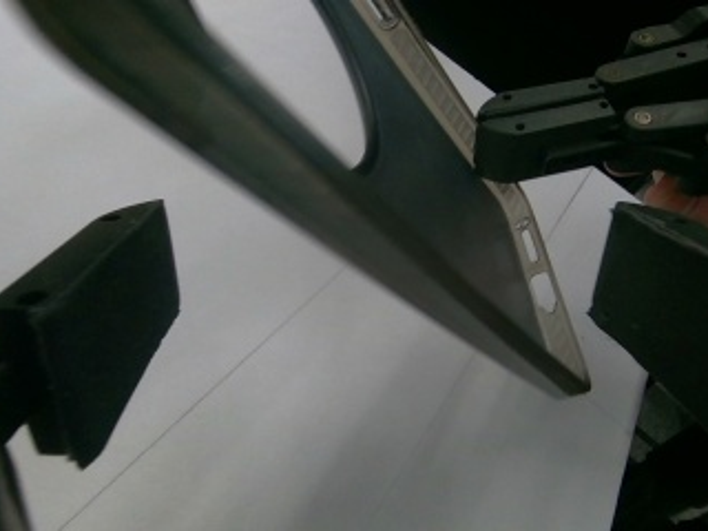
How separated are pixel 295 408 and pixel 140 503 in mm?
75

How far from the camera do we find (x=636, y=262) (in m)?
0.087

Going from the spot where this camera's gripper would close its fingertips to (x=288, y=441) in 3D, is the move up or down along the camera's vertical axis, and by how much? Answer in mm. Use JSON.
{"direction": "down", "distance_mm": 85}

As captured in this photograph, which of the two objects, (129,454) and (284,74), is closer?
(129,454)

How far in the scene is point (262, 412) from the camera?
22.3 centimetres

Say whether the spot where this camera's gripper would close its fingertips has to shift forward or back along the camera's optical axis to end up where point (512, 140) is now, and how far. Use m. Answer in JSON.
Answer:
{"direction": "forward", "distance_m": 0.042}

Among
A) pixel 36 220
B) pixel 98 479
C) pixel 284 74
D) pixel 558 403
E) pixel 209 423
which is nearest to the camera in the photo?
pixel 98 479

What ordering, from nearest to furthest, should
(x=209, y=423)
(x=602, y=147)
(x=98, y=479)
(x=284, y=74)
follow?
(x=602, y=147) < (x=98, y=479) < (x=209, y=423) < (x=284, y=74)

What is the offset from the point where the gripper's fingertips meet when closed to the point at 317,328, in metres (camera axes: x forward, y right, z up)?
(0.151, -0.025, -0.038)

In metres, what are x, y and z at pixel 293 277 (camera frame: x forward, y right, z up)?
(0.272, -0.034, -0.007)

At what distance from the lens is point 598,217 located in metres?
0.420

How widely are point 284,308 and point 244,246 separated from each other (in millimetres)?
44

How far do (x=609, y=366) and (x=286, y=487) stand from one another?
0.774ft

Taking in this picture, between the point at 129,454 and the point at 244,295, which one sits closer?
the point at 129,454

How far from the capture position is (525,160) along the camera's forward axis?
0.513ft

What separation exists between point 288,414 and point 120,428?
7.2 centimetres

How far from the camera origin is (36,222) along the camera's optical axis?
236 mm

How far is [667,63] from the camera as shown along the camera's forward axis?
16.2 cm

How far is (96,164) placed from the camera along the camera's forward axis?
26.7cm

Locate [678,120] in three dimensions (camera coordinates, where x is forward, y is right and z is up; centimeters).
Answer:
(14.3, 9.8, 4.4)

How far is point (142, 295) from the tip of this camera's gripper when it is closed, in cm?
4.9

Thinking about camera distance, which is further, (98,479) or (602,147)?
(98,479)

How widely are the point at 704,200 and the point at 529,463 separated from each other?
167mm

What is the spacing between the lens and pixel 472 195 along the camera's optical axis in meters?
0.160

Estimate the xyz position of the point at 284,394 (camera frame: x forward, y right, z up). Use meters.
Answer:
(0.232, -0.034, -0.063)

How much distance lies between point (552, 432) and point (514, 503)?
52 millimetres

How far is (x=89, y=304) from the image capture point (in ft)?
0.224
